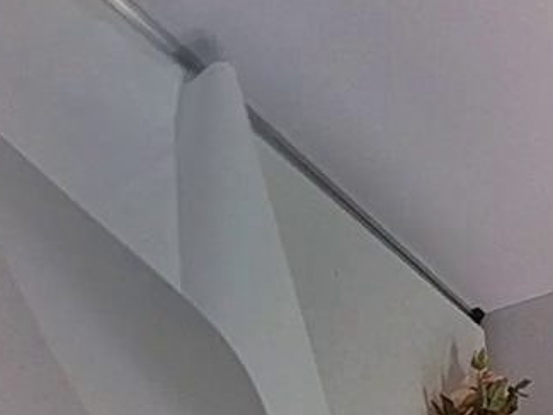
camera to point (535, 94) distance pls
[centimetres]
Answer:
61.1 cm.
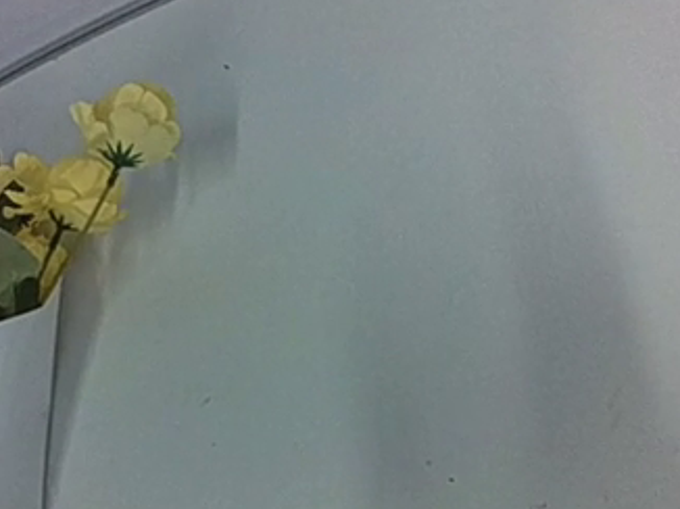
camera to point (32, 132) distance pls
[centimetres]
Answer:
52.8 cm.
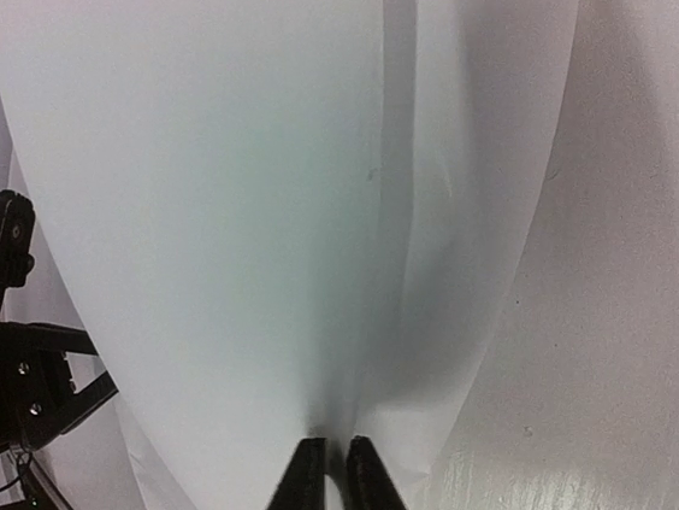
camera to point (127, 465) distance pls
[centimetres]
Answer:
24.7 cm.
